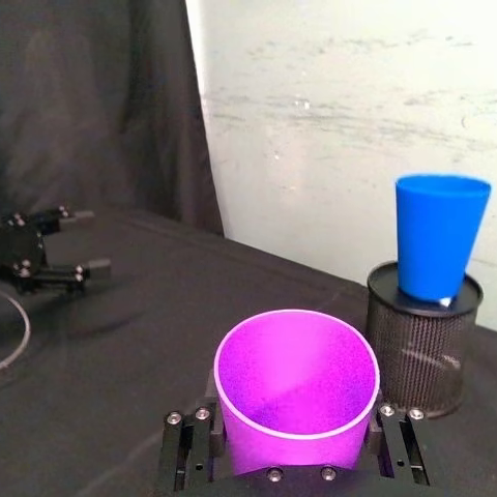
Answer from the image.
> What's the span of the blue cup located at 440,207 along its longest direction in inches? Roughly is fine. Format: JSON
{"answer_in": 4}
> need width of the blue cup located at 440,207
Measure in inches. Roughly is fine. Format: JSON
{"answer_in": 2}
